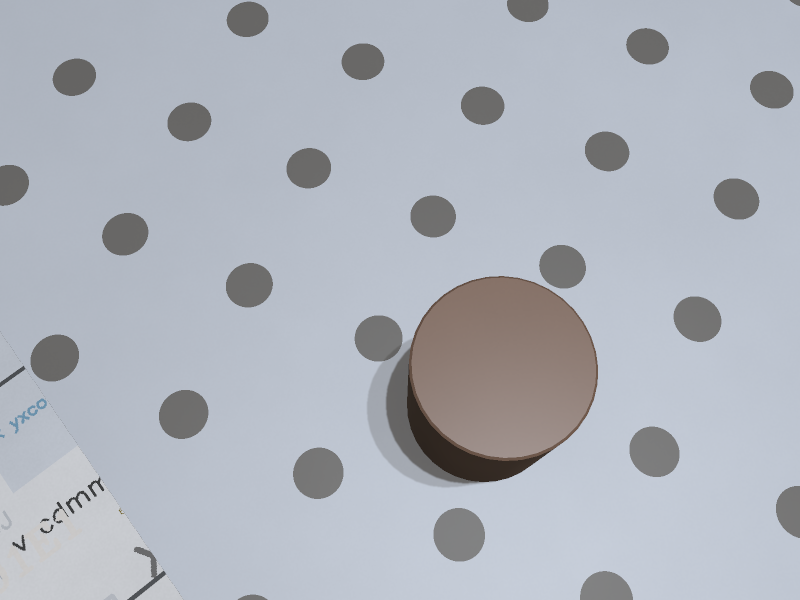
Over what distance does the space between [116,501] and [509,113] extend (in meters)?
0.185

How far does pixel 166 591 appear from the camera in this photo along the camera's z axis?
241mm

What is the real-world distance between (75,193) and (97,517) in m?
0.111

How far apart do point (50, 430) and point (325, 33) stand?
0.169 meters

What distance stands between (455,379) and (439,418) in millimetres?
11

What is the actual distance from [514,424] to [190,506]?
0.110m

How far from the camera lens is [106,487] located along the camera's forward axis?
0.250 m

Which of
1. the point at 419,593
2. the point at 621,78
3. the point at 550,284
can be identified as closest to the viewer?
the point at 419,593

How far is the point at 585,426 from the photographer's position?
25.6 cm

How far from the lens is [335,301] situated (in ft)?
0.881

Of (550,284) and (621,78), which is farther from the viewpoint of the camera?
(621,78)

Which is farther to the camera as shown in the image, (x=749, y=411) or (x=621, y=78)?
(x=621, y=78)

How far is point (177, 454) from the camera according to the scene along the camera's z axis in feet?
0.831

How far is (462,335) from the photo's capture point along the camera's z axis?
20.6 cm

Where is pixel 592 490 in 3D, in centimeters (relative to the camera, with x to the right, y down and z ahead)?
(5.9, 5.9, 25.0)

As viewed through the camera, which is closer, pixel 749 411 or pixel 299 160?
pixel 749 411

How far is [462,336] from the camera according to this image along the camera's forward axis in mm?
206

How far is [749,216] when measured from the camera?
278mm

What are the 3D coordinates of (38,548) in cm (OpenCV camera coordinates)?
(-10.9, 7.5, 24.4)

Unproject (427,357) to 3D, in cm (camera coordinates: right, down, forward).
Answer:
(0.7, 1.5, 20.4)

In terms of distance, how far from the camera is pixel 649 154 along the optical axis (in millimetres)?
285

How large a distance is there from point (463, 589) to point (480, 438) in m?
0.068

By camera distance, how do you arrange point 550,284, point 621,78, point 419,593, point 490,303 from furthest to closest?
point 621,78 > point 550,284 > point 419,593 > point 490,303
